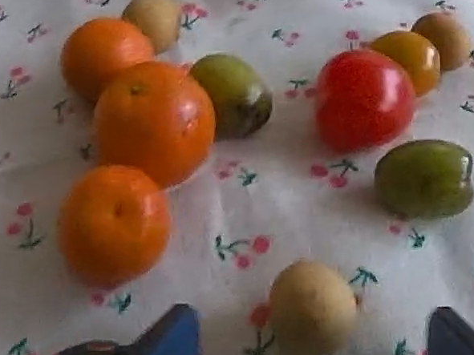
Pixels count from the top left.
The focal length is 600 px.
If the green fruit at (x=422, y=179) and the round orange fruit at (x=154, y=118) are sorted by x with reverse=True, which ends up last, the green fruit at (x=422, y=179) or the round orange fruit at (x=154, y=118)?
The round orange fruit.

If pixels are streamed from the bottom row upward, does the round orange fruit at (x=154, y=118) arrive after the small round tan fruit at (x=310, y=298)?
Yes.

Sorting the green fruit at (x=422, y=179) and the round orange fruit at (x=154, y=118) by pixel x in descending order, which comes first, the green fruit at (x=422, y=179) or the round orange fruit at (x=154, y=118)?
The green fruit.

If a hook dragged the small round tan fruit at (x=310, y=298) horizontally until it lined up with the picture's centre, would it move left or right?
Left.

